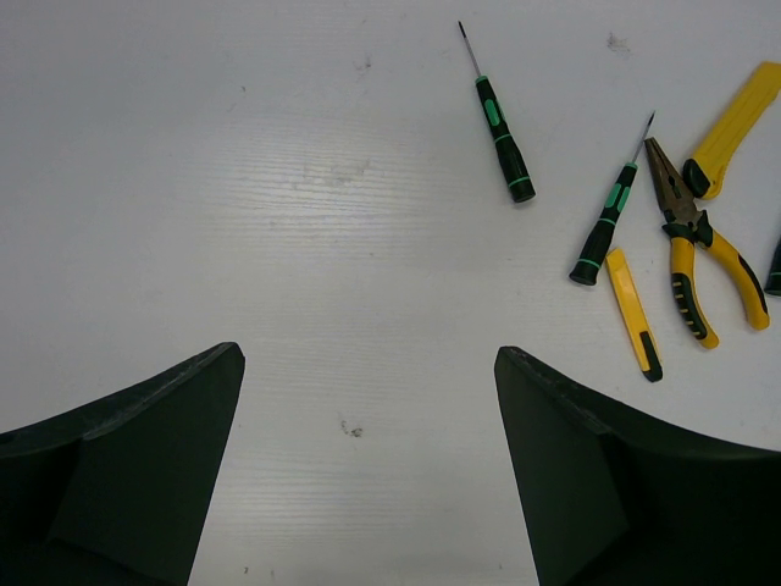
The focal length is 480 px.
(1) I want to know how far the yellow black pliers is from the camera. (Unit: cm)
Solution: The distance from the camera to the yellow black pliers is 34.6 cm.
